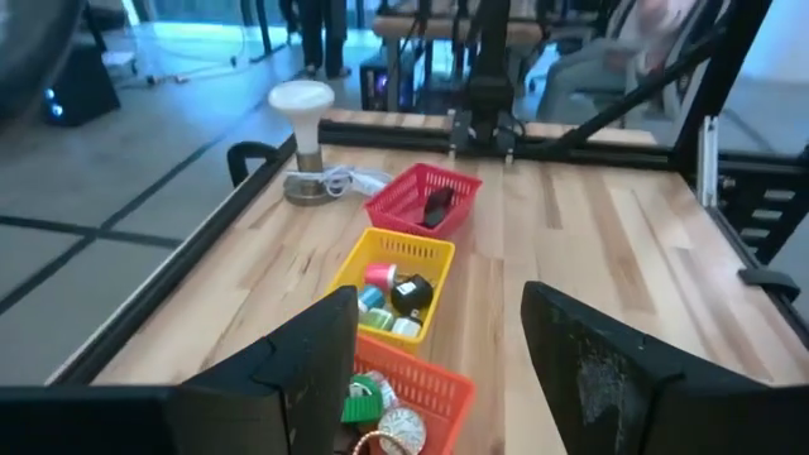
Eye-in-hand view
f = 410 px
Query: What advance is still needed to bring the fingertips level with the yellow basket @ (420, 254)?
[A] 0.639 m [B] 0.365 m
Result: B
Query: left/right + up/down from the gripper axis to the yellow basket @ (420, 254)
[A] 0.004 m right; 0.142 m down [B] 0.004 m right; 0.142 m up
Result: A
